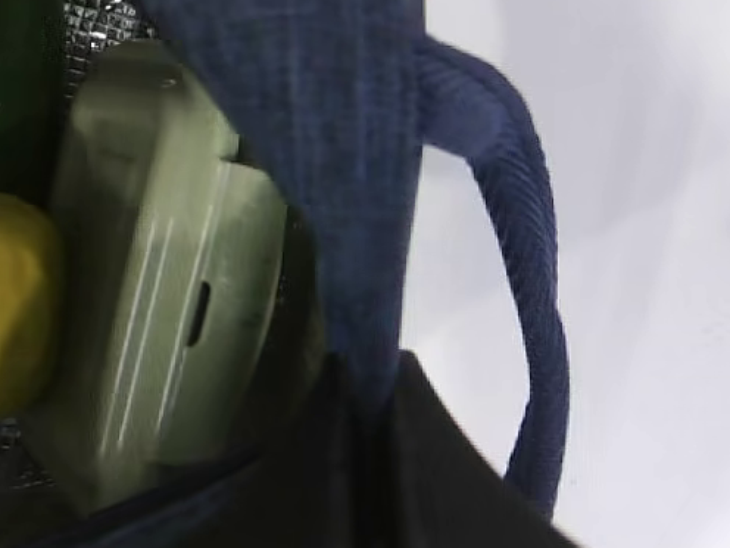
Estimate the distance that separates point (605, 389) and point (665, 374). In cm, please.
About 2.8 cm.
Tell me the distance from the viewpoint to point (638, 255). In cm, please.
About 32.0 cm.
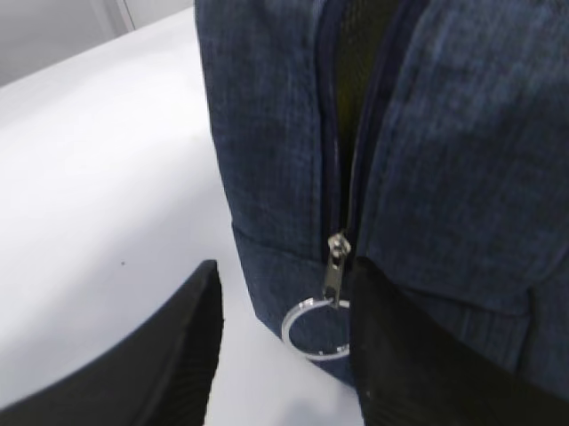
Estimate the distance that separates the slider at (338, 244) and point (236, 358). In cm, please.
About 12.2 cm.
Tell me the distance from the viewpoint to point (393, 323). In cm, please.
About 8.5 cm.
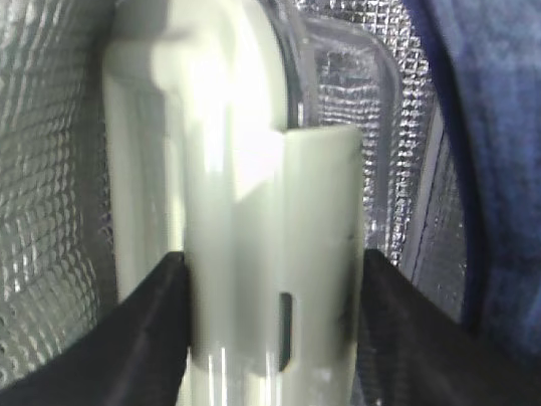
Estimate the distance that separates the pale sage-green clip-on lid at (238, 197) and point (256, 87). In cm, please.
About 2.1 cm.
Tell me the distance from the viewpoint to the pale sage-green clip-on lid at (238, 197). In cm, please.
About 9.6 cm.
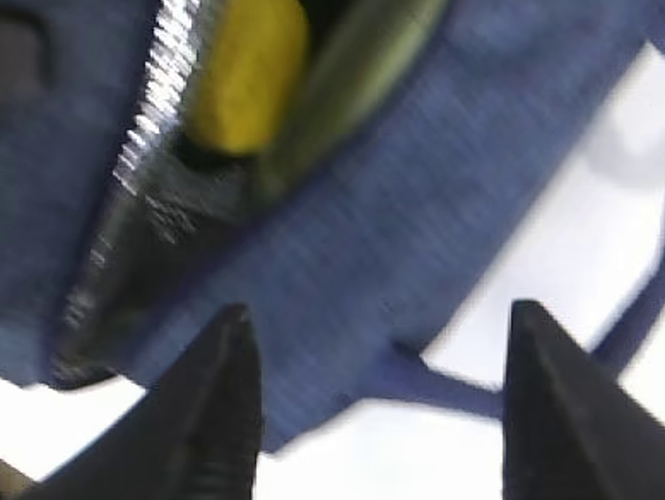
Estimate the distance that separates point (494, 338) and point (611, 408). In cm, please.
About 26.4 cm.
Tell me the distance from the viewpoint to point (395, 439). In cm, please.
About 38.8 cm.
